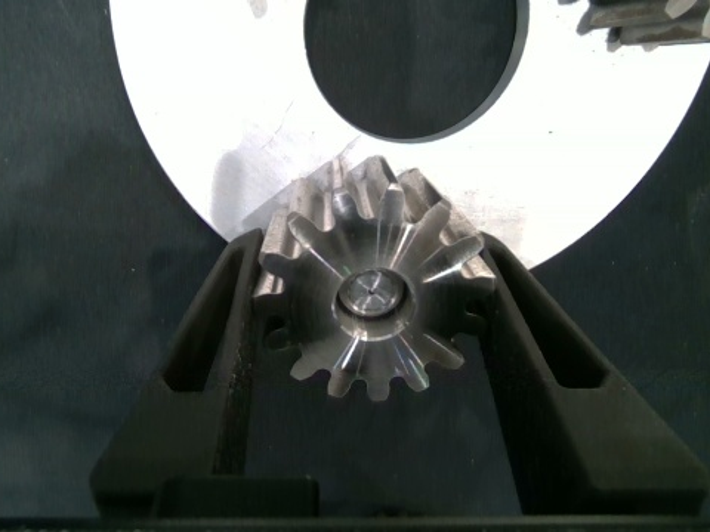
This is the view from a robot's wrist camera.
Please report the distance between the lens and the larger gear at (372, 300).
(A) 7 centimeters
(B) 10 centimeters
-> B
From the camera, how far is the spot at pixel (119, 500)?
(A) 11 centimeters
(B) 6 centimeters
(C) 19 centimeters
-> B
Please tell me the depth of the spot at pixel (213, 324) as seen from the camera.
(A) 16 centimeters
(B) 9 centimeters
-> B
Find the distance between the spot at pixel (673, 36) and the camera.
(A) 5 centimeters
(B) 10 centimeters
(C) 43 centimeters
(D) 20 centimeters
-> B
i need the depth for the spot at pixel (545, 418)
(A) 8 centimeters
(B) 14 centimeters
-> A
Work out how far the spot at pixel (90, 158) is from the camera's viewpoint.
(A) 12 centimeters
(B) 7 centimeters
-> A
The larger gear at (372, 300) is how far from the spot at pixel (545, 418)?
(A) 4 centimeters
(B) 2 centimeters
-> A
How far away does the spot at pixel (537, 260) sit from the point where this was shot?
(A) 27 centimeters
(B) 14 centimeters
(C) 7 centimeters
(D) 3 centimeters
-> B
